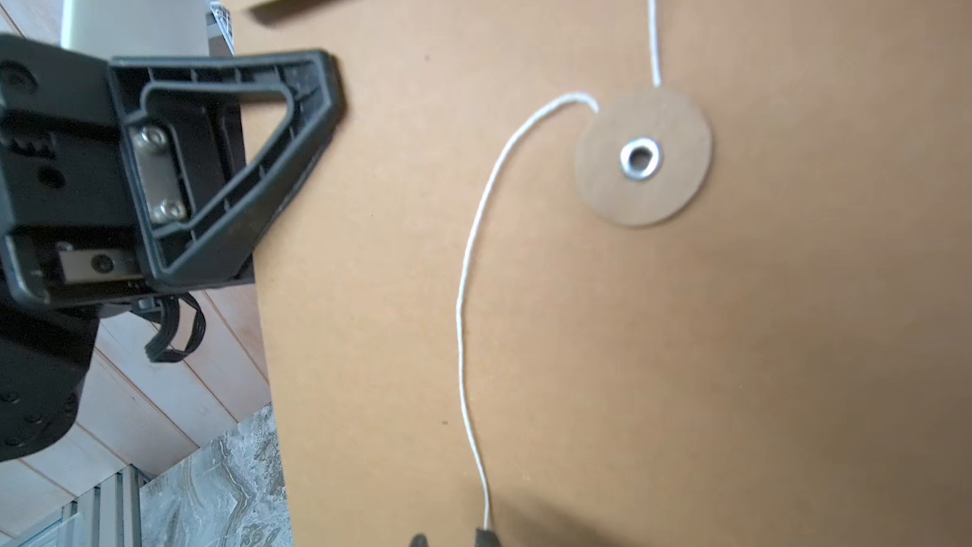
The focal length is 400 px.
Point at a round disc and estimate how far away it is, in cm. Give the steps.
Location: (635, 186)
Edge pixels: (599, 112), (688, 201)
Size in the image = √((688 − 599)² + (201 − 112)²) = 126 px
Physical size ≈ 2.4 cm
Distance from the camera = focal length × physical size / size in the image = 400 × 2.4 / 126 = 7.6 cm
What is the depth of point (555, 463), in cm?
10.0
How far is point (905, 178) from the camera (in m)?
0.063
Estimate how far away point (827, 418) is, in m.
0.074
